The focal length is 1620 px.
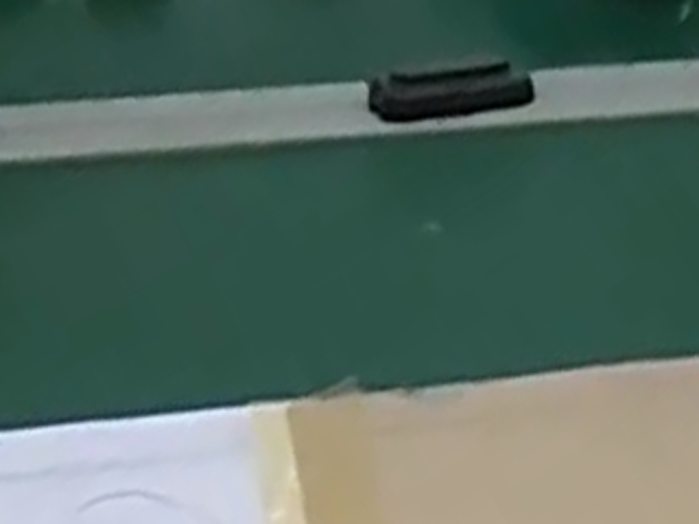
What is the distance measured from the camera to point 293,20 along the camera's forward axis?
1.40 m

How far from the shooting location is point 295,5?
140.0cm

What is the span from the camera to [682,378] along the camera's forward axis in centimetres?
76.9

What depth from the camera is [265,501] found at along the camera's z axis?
719 millimetres

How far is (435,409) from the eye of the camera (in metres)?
0.76

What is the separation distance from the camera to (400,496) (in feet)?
2.34

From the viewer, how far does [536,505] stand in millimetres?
697

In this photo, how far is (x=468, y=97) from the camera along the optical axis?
1.07 meters

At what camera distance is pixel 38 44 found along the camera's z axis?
1453 millimetres

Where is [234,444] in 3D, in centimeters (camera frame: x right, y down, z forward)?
(-5.2, 8.4, 75.5)
